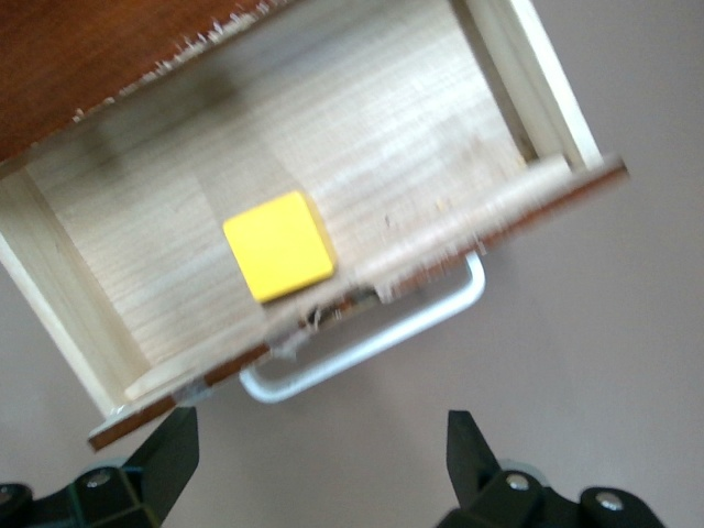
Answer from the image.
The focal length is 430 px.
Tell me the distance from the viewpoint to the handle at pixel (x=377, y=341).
Its depth is about 264mm.

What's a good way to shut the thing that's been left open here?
Push its front panel gently and squarely inward, keeping the fingers clear of the edges.

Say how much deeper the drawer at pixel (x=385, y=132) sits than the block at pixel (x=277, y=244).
38mm.

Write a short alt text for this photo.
A robot gripper hovers near an open wooden drawer with a yellow block inside.

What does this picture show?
It looks down at an open, pale-wood drawer with a reddish-brown front edge and a white handle, holding a single yellow block, with black gripper fingers at the bottom over a plain grey surface.

